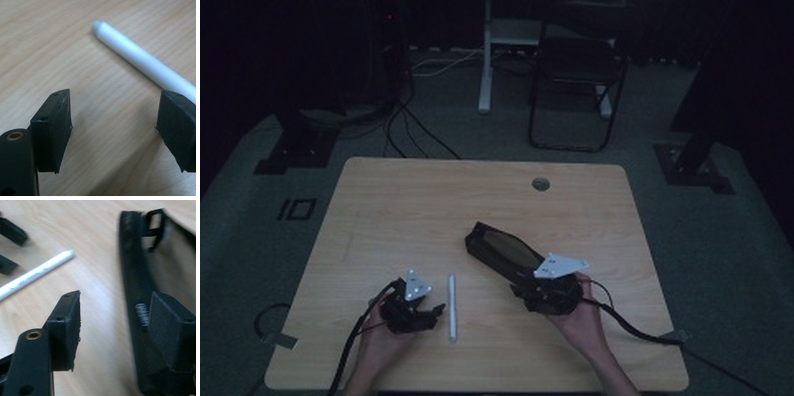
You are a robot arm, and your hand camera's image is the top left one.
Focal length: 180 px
Give me the depth of the white pen near (153, 69). Answer: Depth: 117 mm.
Answer this for the image: the surface at (169, 117) closer to the camera than the surface at (78, 31)? Answer: Yes.
Is the separation between the surface at (45, 167) and the camera under 30 mm? Answer: No.
When you look at this photo, can you tell me which of the two, the surface at (80, 123) or the surface at (28, 57), is positioned farther away from the camera that took it? Answer: The surface at (28, 57), by depth.
Depth estimate for the surface at (101, 81), please. Answer: It's about 122 mm away.
How far does the surface at (28, 57) sit from the white pen near (153, 69)? Answer: Around 91 mm, point to point.
